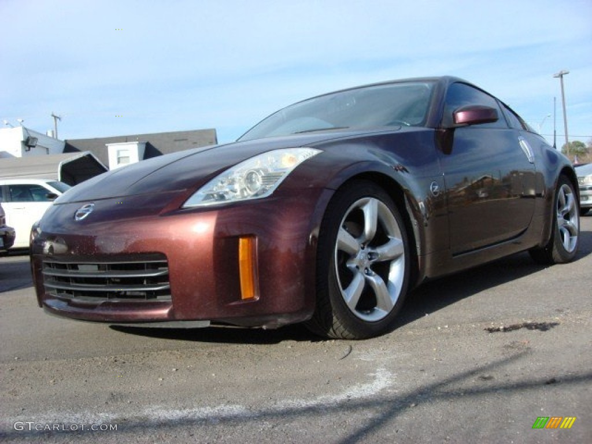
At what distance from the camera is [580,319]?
321 centimetres

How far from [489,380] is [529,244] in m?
2.37

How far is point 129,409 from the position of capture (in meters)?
2.26

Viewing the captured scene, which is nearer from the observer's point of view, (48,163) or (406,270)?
(406,270)

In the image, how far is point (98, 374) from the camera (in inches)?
106

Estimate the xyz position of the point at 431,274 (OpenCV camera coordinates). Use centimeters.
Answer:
(79, 30, 338)

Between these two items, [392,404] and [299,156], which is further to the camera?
[299,156]

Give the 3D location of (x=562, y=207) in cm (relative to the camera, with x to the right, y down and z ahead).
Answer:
(238, -13, 518)

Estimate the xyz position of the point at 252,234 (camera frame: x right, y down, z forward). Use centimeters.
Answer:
(-19, 6, 257)

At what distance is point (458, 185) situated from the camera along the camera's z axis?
3.59 meters

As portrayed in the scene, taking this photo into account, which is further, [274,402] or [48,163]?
[48,163]

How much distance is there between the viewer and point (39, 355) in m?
3.06

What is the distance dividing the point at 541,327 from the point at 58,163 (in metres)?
16.7

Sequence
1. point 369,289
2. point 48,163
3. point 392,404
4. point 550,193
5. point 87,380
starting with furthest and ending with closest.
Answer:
point 48,163 → point 550,193 → point 369,289 → point 87,380 → point 392,404

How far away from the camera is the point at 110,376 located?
266 cm

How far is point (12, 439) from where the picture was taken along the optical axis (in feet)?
6.68

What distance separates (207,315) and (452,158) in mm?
1925

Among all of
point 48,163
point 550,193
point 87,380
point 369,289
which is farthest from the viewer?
point 48,163

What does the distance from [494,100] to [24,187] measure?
30.4 ft

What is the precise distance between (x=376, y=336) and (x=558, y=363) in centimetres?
88

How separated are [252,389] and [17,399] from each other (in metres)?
0.99

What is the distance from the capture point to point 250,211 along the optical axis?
2590 millimetres

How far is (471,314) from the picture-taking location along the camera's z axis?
342cm
